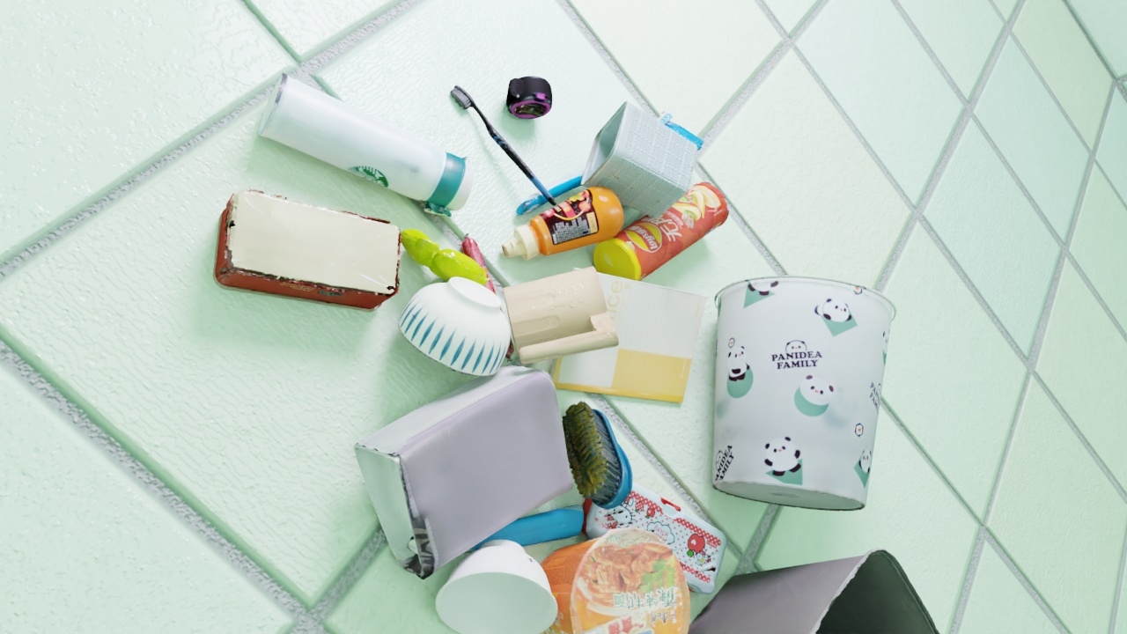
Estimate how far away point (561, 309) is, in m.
0.831
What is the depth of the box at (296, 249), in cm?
78.8
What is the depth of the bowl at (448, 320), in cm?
83.2
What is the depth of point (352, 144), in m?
0.824
